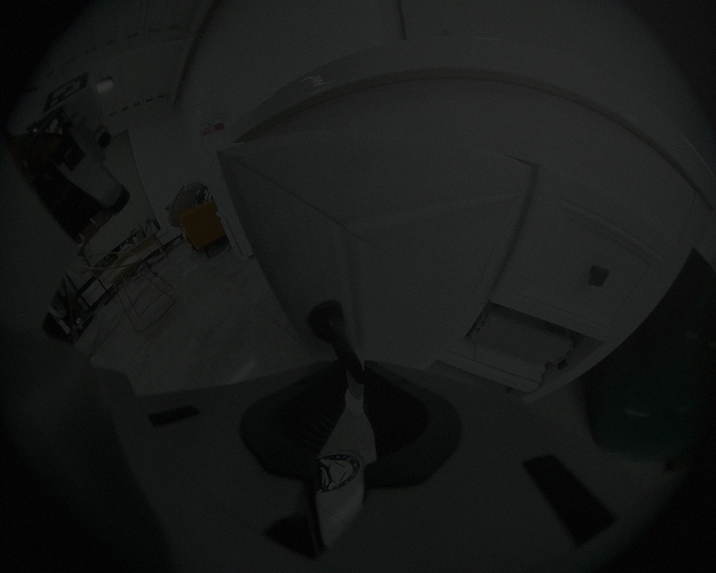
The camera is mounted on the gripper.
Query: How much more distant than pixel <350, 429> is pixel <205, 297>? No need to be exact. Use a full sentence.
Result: The depth of pixel <205, 297> exceeds that of pixel <350, 429> by 57 cm.
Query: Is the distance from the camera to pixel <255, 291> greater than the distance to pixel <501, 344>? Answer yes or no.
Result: yes
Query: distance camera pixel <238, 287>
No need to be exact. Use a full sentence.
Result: Looking through the camera, pixel <238, 287> is about 106 cm away.
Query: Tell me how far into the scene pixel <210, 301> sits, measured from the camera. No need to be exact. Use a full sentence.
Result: The depth of pixel <210, 301> is 97 cm.
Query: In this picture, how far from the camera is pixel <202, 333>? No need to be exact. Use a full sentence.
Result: Along the camera's viewing axis, pixel <202, 333> is 77 cm out.
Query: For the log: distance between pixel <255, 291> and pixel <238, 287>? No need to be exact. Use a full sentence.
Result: A straight line from pixel <255, 291> to pixel <238, 287> would be 19 cm long.
